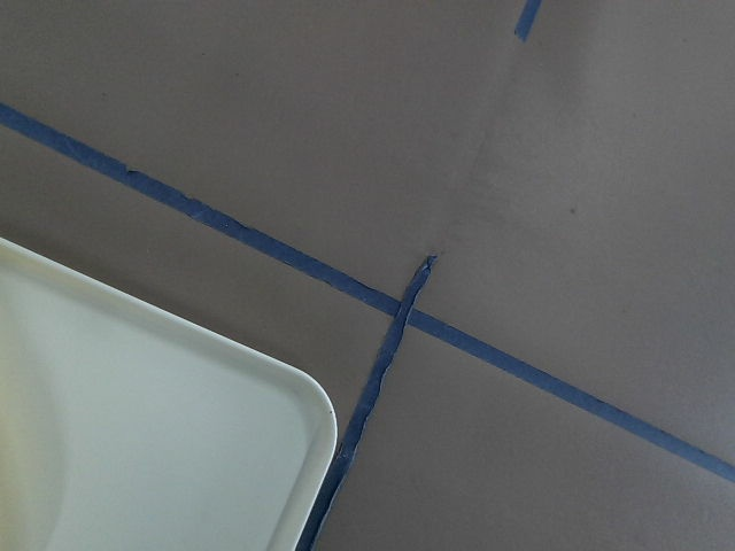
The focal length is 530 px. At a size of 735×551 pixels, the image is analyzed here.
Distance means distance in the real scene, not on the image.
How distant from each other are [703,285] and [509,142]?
0.169m

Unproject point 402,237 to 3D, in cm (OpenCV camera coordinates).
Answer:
(2.0, -2.5, 31.5)

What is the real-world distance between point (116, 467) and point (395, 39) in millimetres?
288

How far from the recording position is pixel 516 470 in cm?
31.0

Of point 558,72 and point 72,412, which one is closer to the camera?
point 72,412

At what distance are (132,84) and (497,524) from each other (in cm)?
31.6

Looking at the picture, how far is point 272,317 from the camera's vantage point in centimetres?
28.7

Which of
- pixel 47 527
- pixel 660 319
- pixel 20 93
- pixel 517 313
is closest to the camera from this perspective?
pixel 47 527

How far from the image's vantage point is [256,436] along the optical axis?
0.272 m

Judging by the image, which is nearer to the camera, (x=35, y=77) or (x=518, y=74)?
(x=35, y=77)

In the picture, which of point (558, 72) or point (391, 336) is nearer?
point (391, 336)

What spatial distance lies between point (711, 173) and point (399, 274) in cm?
25.4

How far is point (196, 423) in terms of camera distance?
0.267m

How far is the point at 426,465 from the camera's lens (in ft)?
0.973

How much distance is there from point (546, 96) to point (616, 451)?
23.3 centimetres

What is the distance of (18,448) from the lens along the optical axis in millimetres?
245

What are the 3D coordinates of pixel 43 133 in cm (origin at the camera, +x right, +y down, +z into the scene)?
(-16.6, -7.4, 27.2)

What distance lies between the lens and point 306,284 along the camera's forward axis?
295 millimetres

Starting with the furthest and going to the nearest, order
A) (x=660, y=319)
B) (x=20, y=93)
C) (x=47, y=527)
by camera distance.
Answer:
(x=660, y=319) → (x=20, y=93) → (x=47, y=527)

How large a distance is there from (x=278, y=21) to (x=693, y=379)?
34.9 cm

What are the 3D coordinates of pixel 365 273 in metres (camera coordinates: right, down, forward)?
(-0.001, -0.003, 0.305)

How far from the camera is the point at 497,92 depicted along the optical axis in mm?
349

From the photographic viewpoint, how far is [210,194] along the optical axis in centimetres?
28.9
